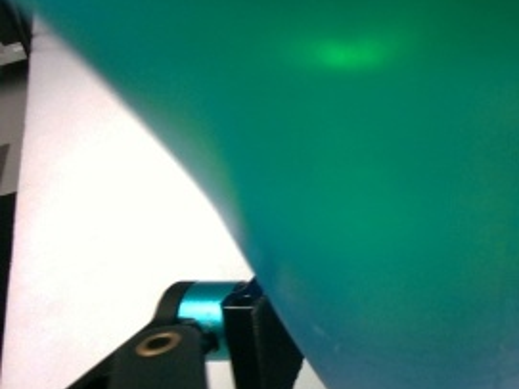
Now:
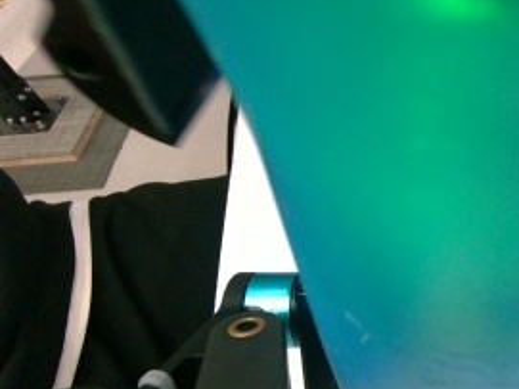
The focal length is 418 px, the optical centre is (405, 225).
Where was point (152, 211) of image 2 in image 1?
out of view
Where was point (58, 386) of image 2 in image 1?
out of view
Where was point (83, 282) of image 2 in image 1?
out of view
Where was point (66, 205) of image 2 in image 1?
out of view
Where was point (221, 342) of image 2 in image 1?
on the gripper
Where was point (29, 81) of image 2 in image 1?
out of view
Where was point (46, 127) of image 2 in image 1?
out of view
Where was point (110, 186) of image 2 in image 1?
out of view
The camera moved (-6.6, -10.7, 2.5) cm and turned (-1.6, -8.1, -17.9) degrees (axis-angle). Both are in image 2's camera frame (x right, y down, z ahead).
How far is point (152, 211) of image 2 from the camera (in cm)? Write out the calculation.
Match in image 1: out of view, so can't triangulate
Depth ≈ 38.7 cm
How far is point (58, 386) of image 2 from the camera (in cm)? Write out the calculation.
Match in image 1: out of view, so can't triangulate
Depth ≈ 29.0 cm
